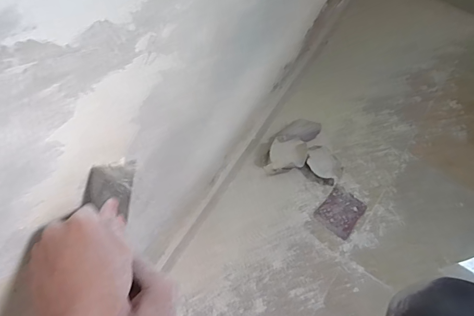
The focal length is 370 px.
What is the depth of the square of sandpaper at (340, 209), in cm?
79.3
